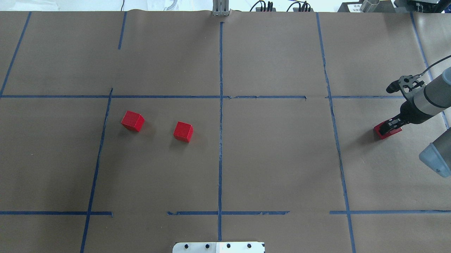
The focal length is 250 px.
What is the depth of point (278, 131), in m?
0.85
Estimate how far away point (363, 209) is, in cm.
76.3
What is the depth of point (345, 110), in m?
0.89
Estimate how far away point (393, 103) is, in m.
0.89
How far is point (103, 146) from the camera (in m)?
0.82
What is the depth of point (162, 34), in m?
0.99
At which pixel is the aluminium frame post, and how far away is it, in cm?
(220, 7), 99.3 cm
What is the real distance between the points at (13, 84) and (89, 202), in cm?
54.8
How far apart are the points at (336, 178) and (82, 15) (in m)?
1.17
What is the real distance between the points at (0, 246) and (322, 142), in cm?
103.4
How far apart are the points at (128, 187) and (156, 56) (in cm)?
50.2
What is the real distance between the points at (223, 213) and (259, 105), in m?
0.39
